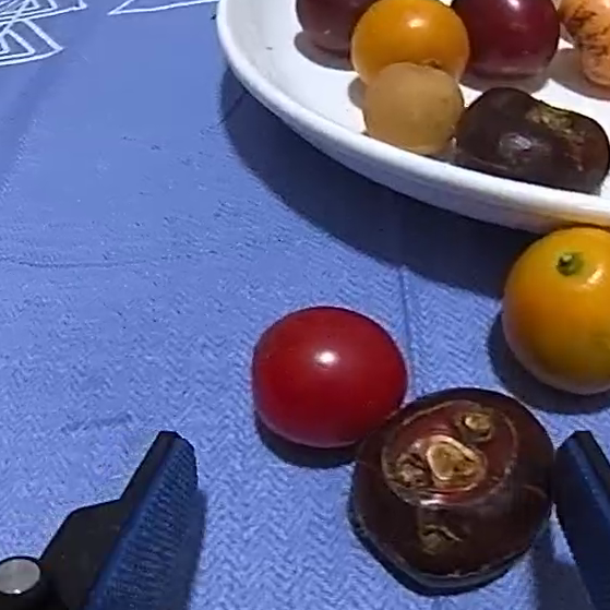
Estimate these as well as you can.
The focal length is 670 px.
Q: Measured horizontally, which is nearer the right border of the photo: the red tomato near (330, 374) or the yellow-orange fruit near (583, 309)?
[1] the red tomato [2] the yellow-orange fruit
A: 2
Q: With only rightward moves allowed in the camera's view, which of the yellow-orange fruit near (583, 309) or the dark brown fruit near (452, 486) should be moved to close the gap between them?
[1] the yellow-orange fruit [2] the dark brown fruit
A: 2
